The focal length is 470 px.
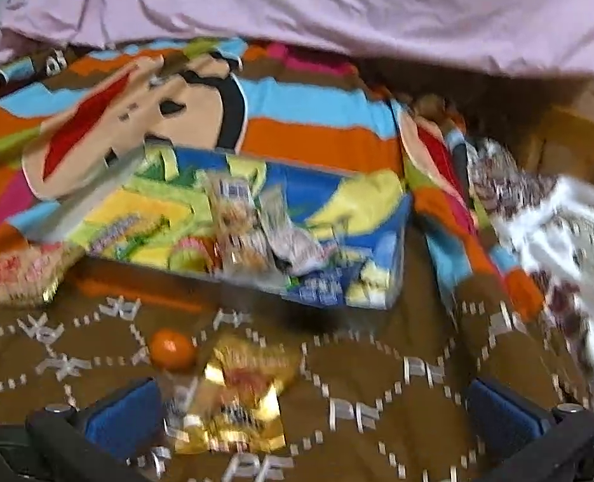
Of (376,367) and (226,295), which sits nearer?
(376,367)

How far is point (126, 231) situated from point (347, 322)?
0.246 m

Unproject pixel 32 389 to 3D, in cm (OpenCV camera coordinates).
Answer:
(-16.8, 9.2, 25.7)

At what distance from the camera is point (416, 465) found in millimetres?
237

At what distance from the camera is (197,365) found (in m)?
0.321

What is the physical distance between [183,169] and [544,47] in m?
0.567

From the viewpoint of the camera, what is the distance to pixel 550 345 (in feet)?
0.903

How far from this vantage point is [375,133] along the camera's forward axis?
654 mm

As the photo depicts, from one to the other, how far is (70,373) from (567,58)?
2.449 feet

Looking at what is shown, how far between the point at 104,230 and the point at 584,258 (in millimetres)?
470

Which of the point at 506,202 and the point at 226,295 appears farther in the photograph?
the point at 506,202

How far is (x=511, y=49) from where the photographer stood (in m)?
0.652

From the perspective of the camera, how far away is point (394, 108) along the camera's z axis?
0.697 m

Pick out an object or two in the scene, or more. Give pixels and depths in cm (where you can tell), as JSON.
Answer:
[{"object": "shallow tray", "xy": [391, 266]}, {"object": "gold foil packet", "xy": [239, 392], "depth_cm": 27.9}, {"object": "red-printed cracker pack", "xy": [13, 276], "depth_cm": 34.7}]

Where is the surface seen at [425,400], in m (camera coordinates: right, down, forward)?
(0.082, 0.102, 0.286)

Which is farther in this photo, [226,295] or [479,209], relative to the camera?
[479,209]

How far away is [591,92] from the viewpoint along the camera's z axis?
59.4cm

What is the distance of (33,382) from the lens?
0.864ft
